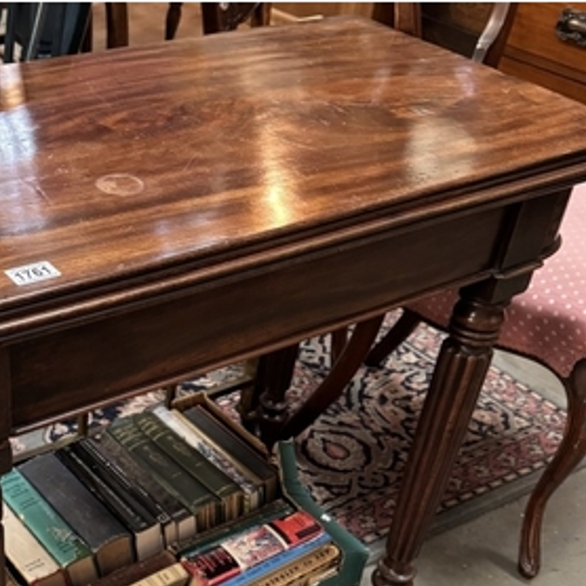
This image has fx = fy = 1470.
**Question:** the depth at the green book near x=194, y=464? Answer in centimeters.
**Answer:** around 192.7 cm

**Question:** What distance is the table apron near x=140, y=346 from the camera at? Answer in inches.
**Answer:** around 52.4 in

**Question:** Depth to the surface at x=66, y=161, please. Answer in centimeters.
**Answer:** around 141.4 cm

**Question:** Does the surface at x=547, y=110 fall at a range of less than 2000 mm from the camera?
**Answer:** yes

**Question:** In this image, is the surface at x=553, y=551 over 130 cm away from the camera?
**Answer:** yes

